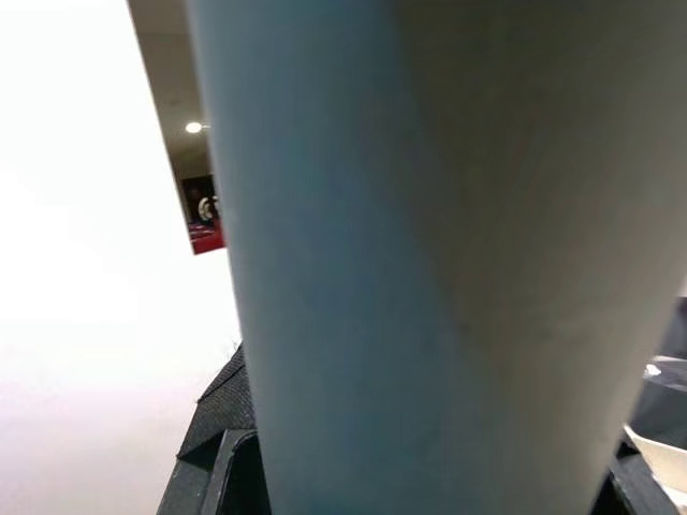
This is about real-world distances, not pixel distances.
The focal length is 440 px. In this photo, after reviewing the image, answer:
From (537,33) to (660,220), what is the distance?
0.079 feet

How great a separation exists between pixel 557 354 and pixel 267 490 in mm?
47

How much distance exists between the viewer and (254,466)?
0.222 ft

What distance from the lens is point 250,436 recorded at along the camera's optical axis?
0.07m

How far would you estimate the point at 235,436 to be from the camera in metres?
0.07

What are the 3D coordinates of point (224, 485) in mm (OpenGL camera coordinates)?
(-18, -33, -62)

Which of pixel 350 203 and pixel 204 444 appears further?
pixel 204 444

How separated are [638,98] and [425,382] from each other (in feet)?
0.12

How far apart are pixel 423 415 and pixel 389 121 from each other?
0.115 feet

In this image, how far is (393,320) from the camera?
4.8cm

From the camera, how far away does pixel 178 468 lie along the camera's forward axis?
6.5cm

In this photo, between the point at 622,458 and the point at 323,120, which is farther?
the point at 622,458

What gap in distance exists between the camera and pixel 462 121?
0.04 metres

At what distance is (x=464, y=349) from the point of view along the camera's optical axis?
49 mm

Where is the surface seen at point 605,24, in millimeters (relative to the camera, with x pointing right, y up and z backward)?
(24, 22, -40)

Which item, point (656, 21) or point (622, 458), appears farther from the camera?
point (622, 458)

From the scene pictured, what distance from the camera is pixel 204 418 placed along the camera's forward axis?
0.234ft

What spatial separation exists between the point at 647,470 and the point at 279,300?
0.204 ft

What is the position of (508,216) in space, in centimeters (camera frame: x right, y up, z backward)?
(1.6, 0.4, -4.4)

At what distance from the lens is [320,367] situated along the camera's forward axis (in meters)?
0.05

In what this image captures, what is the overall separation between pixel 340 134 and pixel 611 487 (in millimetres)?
63
